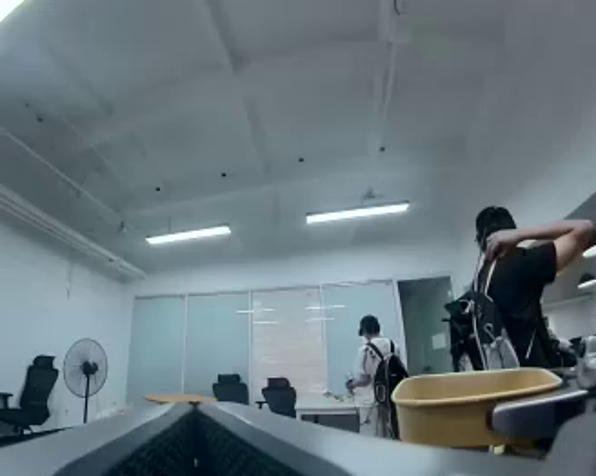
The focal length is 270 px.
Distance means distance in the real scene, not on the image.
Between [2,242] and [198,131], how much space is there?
2.839 metres

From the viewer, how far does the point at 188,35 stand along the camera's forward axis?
214.6 cm

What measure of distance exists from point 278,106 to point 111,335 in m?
4.329

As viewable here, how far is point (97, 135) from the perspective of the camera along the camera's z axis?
105.16 inches

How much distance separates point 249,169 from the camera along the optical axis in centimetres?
394.8

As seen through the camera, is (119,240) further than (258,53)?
Yes

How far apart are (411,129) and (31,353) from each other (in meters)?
5.734

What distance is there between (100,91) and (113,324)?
3.669m

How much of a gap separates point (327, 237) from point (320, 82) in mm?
2521

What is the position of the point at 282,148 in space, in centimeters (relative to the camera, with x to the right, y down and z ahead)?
(-16.9, -119.5, 367.3)

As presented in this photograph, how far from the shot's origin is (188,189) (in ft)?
13.381

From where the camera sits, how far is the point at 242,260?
4.704 metres

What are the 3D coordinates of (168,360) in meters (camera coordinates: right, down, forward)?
(-2.087, 2.077, 3.923)

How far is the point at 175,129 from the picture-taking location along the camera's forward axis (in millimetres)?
3056

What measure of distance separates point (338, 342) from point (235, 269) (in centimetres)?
206.7

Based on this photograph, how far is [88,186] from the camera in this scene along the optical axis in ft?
11.297

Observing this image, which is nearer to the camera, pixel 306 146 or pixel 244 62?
pixel 244 62

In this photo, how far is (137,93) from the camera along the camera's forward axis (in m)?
2.476

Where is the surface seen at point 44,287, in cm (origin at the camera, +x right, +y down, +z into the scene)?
(-330.0, 60.0, 254.9)

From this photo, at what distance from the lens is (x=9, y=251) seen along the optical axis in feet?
6.888

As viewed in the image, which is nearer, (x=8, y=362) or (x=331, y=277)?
(x=8, y=362)
